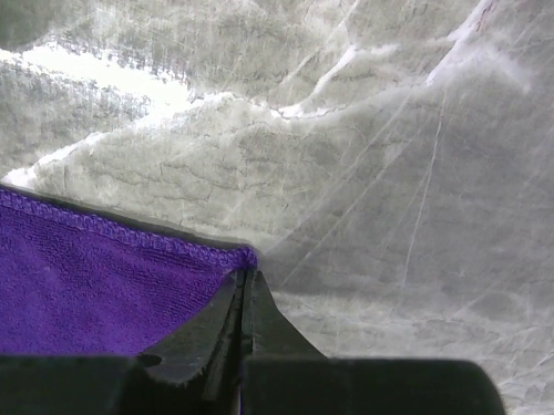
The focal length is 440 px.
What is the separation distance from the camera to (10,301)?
0.562ft

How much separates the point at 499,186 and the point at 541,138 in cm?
1.6

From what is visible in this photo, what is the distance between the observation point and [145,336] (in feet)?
0.566

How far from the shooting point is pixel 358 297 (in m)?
0.149

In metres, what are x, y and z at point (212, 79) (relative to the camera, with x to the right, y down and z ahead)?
(-0.017, -0.033, 0.115)

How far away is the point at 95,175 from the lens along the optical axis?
0.445ft

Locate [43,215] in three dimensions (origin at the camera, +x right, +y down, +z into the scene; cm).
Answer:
(-8.0, 0.3, 14.5)

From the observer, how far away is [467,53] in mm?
104

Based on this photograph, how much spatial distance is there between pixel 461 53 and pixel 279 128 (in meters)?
0.047

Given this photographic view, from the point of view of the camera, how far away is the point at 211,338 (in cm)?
8.6

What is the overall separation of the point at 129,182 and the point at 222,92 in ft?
0.142

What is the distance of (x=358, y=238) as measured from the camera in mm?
136

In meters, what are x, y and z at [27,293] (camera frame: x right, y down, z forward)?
(-0.100, 0.034, 0.168)

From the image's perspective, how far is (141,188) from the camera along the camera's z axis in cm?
13.6

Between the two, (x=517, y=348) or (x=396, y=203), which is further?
(x=517, y=348)

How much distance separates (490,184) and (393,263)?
0.122 ft

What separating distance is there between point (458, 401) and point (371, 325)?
0.424 ft

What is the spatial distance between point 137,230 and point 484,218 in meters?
0.108

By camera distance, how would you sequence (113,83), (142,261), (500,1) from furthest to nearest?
(142,261) → (113,83) → (500,1)

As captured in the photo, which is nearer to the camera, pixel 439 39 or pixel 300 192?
pixel 439 39

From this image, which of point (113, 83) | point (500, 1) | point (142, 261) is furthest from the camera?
point (142, 261)

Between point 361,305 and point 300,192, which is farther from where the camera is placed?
point 361,305

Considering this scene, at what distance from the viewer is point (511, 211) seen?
12.5cm
